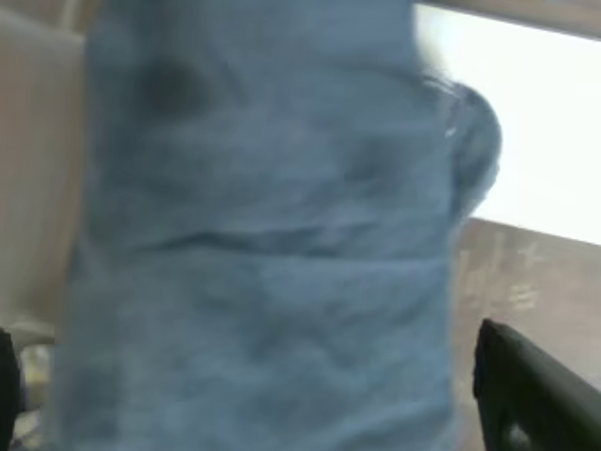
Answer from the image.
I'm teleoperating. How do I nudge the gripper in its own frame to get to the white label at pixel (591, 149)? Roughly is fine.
right by 0.14 m, down by 0.02 m, forward by 0.13 m

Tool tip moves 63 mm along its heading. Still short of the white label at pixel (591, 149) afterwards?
yes

